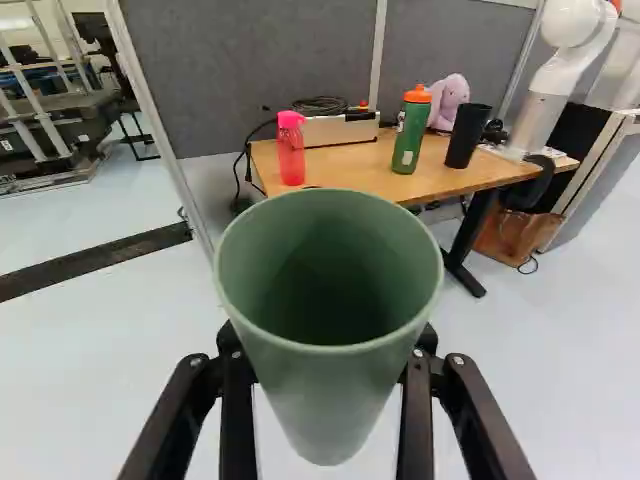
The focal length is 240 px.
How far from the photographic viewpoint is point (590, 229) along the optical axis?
1.77 meters

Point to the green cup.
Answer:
(326, 396)

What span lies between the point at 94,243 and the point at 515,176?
2.32 metres

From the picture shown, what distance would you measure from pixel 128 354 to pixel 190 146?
921 mm

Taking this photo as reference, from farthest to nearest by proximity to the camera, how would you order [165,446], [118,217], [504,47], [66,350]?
[118,217] > [504,47] > [66,350] > [165,446]

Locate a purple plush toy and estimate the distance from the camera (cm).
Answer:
(447, 99), 94.3 cm

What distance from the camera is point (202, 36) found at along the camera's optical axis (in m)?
0.75

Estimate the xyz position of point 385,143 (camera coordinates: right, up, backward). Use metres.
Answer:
(0.223, 0.424, -0.941)

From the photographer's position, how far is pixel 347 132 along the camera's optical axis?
0.90 metres

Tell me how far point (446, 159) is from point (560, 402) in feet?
3.37

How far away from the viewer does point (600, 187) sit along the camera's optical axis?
4.205ft

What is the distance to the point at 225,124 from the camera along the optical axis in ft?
3.02

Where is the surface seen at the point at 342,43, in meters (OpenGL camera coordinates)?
(0.050, 0.792, -0.899)

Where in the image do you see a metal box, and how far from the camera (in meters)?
(340, 130), 0.891 meters

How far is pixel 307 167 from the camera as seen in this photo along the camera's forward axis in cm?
74.4

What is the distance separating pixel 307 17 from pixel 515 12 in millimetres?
1009

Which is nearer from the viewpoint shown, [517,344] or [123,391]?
[123,391]

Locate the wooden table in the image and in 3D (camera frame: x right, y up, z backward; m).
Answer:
(350, 176), at (0.062, 0.217, -0.700)

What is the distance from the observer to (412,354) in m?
0.12

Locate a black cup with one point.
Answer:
[467, 138]

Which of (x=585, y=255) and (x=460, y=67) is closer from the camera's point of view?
(x=460, y=67)

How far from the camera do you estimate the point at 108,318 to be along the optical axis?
114.4 cm

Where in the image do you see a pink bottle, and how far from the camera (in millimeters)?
(291,150), 601 millimeters
